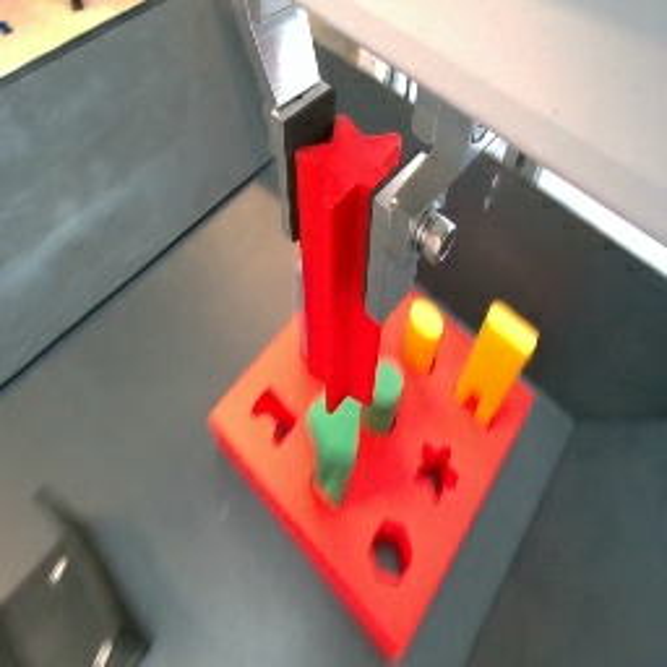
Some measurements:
Between the point at (x=162, y=644) and the point at (x=532, y=467), which is nearer the lens? Use a full sentence.
Comparing the point at (x=532, y=467) and the point at (x=162, y=644), the smaller distance from the camera belongs to the point at (x=162, y=644).
Please compare the point at (x=405, y=188) and the point at (x=324, y=293) and say which is nearer to the camera. Use a full sentence.
Looking at the point at (x=405, y=188) and the point at (x=324, y=293), what sits nearer the lens is the point at (x=405, y=188).
Judging from the image, how far is the point at (x=324, y=293) from the point at (x=89, y=420)? No need to be exact. Use a full sentence.
The segment joining the point at (x=324, y=293) and the point at (x=89, y=420) has a length of 40 centimetres.
Where along the depth axis is the point at (x=267, y=280), counting from the camera? No need to be exact. Use a full sentence.
The depth at the point at (x=267, y=280) is 53 centimetres.
